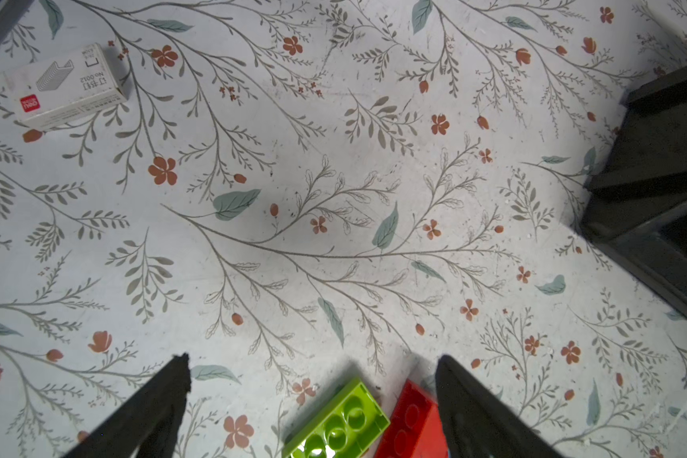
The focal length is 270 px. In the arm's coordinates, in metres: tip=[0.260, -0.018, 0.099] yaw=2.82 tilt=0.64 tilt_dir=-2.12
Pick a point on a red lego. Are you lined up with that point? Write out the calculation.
Red lego: pixel (412, 437)
Where the gripper would land if lowered straight down: (289, 318)
Offset right in the image: about 0.072 m
Offset up in the image: about -0.062 m
Image right, in the arm's axes = (cos(yaw), sin(yaw)) = (cos(2.82), sin(2.82)) = (-0.949, 0.316)
Image up, in the arm's axes = (-sin(yaw), cos(yaw)) = (-0.316, -0.949)
Move = offset right * image right + offset up * image up = 0.072 * (-0.949, 0.316) + (-0.062) * (-0.316, -0.949) = (-0.049, 0.082) m
Target = tip + move = (0.260, -0.018) + (-0.049, 0.082) = (0.211, 0.064) m
Length of the move = sqrt((-0.049)^2 + 0.082^2) = 0.096 m
Lined up (within 0.02 m)? 0.096 >= 0.02, so no
